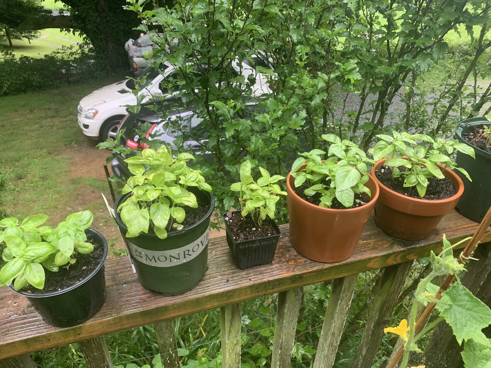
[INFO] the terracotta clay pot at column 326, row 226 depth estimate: 69.8 cm
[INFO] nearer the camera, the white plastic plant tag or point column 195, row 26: the white plastic plant tag
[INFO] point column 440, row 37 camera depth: 91.5 cm
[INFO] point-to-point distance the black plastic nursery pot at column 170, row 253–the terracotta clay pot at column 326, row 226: 26.3 cm
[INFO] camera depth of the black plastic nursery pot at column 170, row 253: 64.5 cm
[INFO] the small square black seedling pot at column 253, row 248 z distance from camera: 71.6 cm
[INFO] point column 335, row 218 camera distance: 68.6 cm
